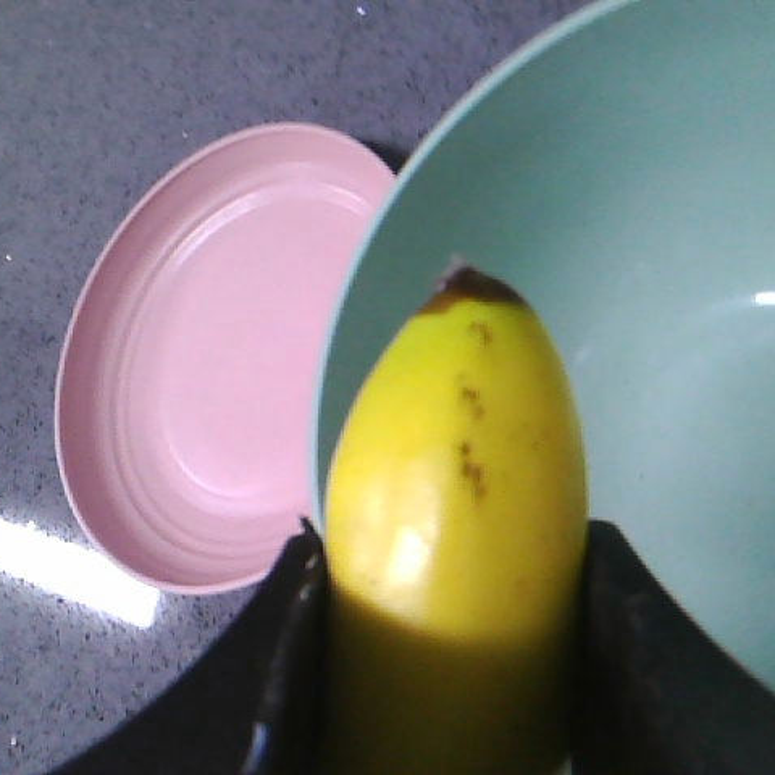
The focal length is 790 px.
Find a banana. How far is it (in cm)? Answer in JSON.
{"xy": [456, 486], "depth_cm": 9.0}
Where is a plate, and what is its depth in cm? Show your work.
Location: (207, 357)
Edges: (146, 583), (263, 126)
Size in pixels = √((263 - 146)² + (583 - 126)²) = 472 px
Physical size ≈ 20.5 cm
Distance from the camera = focal length × physical size / size in pixels = 790 × 20.5 / 472 = 34.3 cm
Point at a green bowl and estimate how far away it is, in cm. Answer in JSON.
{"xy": [706, 323], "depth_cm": 24.5}
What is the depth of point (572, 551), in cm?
9.5
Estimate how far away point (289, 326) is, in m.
0.350
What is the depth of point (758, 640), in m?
0.221
